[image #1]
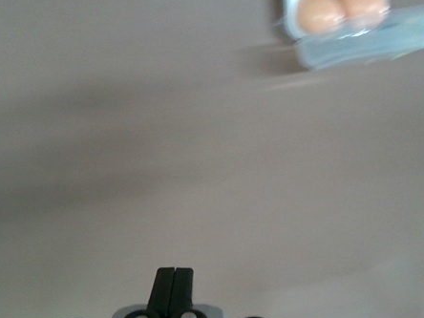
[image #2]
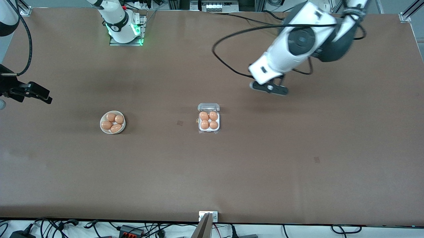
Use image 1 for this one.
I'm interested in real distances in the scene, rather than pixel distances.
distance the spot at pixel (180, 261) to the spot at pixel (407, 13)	15.9 in
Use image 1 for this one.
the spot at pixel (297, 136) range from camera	17.9 in
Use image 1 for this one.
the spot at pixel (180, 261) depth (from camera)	19.6 in
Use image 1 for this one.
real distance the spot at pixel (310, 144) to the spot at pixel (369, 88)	3.7 in
